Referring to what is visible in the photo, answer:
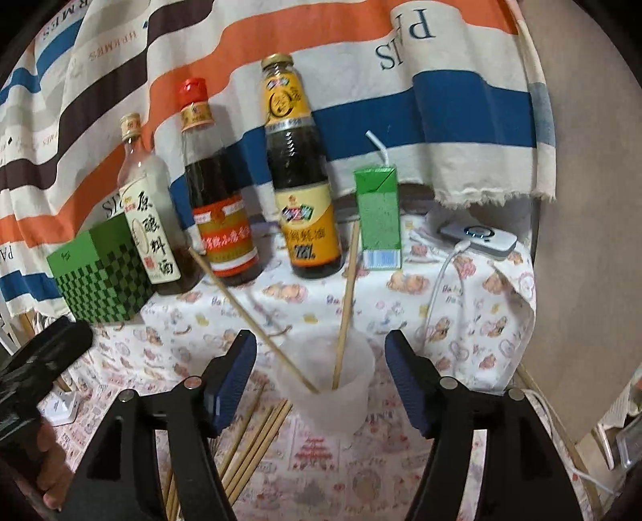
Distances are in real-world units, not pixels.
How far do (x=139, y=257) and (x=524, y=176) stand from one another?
503 mm

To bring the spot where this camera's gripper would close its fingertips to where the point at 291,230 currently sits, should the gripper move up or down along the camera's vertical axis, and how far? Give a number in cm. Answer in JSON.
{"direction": "up", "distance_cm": 7.7}

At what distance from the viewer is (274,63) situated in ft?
0.58

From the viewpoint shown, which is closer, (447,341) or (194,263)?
(447,341)

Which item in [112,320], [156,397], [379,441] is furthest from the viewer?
[112,320]

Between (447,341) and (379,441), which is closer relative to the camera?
(379,441)

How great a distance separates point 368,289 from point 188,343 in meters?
0.25

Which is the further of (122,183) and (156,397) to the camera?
(122,183)

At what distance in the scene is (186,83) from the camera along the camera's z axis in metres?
0.19

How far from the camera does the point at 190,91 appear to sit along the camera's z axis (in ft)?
0.64

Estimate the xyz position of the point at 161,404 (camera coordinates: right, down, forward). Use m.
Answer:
(-0.056, 0.047, 0.063)

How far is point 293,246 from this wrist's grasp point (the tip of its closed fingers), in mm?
148

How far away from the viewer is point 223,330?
28.3cm

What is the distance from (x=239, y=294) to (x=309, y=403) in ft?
0.48

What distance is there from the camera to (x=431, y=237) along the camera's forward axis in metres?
0.29

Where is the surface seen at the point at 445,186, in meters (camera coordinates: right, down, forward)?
(0.106, -0.072, 0.184)

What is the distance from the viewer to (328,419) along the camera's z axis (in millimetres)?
208

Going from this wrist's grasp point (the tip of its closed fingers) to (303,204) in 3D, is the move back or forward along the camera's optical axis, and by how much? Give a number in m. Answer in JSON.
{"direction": "forward", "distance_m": 0.104}

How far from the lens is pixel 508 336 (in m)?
0.29

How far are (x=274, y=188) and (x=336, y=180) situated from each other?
0.09 meters

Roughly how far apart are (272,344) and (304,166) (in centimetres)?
17.4

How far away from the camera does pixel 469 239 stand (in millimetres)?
257

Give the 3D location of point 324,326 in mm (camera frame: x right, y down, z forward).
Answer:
(3, 65, 277)

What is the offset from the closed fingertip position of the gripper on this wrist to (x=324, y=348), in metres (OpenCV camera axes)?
(0.002, 0.053, 0.144)

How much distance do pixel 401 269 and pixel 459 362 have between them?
0.562 ft

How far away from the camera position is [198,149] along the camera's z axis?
227mm

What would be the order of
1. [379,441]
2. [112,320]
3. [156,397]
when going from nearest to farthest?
[156,397] → [379,441] → [112,320]
